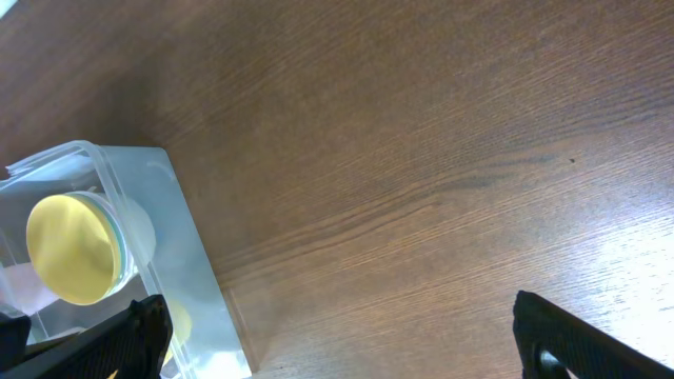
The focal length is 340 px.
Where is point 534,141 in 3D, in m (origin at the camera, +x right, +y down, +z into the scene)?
(0.166, -0.039, 0.282)

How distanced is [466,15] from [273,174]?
8.93 inches

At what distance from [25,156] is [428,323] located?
547mm

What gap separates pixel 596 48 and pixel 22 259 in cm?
58.4

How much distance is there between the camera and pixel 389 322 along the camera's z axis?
1.130 feet

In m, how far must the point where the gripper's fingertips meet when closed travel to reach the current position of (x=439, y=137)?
0.241

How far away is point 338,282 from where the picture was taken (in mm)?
353

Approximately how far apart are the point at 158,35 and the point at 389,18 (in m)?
0.247

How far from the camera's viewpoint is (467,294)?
1.043ft

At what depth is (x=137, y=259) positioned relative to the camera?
11.71 inches

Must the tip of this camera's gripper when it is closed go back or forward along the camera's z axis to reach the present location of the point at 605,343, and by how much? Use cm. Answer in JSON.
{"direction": "back", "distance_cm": 2.9}

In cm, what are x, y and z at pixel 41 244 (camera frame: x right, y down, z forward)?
(-31.5, 6.1, 36.4)

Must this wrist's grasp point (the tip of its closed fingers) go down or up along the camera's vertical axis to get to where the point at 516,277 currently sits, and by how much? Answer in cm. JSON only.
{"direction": "down", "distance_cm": 4.5}

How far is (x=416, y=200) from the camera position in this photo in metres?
0.317

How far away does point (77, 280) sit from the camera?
36.1 centimetres

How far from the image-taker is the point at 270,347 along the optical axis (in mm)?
391

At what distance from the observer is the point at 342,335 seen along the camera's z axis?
1.186 feet

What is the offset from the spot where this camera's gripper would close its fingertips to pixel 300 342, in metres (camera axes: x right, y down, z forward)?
(-0.037, 0.137, 0.283)

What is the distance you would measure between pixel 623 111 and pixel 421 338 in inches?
10.28

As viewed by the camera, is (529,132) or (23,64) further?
(23,64)

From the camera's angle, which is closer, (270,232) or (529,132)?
(529,132)

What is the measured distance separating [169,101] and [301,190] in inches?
7.09

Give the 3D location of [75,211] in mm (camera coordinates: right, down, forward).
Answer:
(-262, 23, 343)

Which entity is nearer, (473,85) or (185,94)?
(473,85)

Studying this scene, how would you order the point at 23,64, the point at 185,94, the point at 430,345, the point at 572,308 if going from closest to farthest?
1. the point at 572,308
2. the point at 430,345
3. the point at 185,94
4. the point at 23,64

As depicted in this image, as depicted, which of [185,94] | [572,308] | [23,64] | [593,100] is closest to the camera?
[593,100]

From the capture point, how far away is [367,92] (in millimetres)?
313
